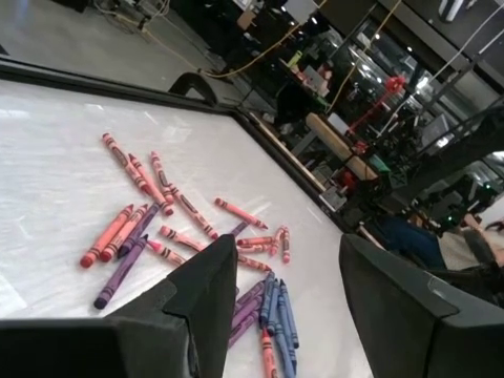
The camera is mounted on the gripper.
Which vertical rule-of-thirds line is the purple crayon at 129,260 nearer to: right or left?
Left.
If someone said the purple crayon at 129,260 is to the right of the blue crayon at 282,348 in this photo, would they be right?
No.
